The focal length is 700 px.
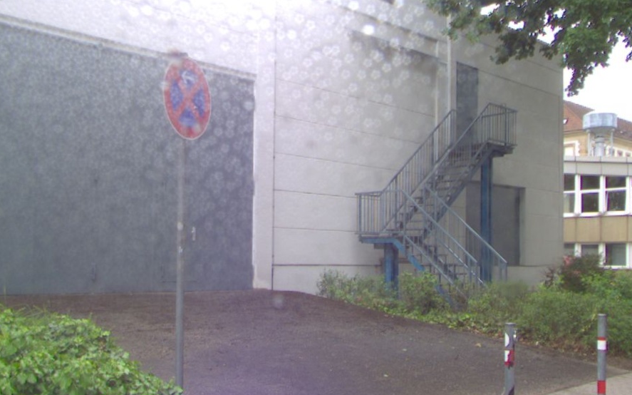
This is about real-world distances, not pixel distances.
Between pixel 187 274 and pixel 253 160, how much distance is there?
273 centimetres

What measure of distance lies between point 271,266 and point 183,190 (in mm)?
2539

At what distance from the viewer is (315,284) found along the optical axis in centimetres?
1543

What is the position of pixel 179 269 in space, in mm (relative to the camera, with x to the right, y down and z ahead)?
(-2576, 1298, 12890)

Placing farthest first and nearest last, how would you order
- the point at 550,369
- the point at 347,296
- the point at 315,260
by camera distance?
the point at 315,260 > the point at 347,296 > the point at 550,369

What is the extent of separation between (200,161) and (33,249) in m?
3.67

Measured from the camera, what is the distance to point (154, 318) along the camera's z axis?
9.47 metres

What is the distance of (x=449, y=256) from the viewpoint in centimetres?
1536

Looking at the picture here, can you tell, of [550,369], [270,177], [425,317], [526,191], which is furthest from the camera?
[526,191]

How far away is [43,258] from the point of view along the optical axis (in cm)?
1105

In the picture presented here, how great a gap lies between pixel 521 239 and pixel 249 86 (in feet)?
36.1

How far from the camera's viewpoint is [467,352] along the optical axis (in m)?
9.41

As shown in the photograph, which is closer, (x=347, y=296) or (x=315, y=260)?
(x=347, y=296)

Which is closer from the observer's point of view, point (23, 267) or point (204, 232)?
point (23, 267)

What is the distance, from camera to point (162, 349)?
7.82 meters

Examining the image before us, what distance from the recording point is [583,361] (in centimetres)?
964

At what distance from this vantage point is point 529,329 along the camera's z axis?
10535 millimetres

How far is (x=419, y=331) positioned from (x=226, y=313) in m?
2.96

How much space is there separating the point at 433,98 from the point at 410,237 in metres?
3.68

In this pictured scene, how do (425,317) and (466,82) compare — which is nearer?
(425,317)

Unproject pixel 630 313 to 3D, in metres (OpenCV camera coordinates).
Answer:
(4.57, 1.64, 10.59)

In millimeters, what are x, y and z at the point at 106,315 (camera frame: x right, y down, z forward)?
(-2909, 1563, 9419)

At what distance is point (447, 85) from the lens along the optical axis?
19.1 metres
